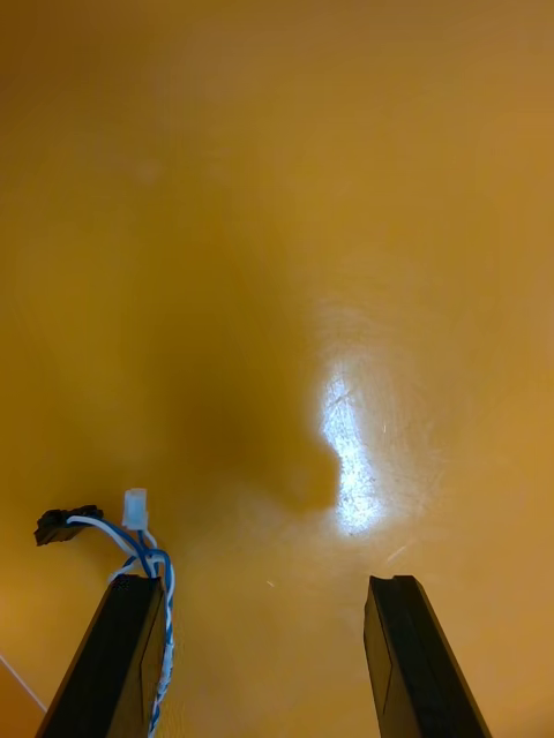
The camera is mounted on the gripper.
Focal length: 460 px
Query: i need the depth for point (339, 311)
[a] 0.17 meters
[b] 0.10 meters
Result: [b]
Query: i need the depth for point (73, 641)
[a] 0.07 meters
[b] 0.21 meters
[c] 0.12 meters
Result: [c]
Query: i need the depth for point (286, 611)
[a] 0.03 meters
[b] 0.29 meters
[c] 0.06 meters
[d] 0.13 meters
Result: [d]
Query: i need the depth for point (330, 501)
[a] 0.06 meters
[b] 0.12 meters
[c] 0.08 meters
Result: [b]
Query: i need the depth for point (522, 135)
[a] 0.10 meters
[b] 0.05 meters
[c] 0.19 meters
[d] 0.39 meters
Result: [a]
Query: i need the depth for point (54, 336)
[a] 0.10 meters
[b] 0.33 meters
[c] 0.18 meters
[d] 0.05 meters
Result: [a]
